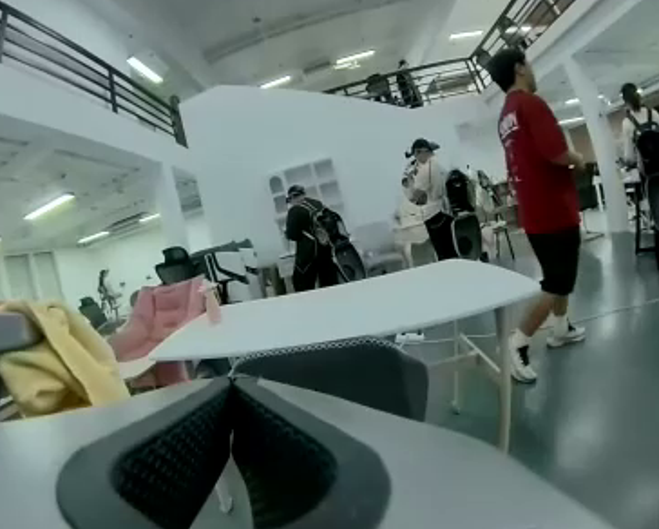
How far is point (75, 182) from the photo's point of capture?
8.886 feet

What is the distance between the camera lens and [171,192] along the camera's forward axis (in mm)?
3077

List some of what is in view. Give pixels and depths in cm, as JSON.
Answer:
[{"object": "cloth", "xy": [60, 357], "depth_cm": 15.5}]

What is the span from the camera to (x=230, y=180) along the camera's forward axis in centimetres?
376.2

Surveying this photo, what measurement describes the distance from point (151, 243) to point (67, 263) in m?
2.655

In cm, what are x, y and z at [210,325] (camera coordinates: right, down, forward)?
(-45.4, 25.0, 100.3)

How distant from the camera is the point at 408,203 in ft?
13.028

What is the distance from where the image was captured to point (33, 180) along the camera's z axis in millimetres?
2079

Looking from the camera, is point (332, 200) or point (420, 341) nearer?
point (420, 341)

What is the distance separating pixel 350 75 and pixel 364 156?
19.835ft

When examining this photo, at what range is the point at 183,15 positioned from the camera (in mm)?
3592

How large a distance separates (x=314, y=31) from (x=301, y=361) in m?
8.232

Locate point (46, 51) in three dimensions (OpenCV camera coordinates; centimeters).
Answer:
(-258.4, -214.3, 124.3)

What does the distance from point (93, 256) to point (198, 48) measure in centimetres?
584.7

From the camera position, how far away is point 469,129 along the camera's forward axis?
6088 mm

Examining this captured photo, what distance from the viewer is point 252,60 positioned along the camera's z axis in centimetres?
618.2

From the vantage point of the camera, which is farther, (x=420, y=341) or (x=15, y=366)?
(x=420, y=341)

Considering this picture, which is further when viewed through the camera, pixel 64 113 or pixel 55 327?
pixel 64 113
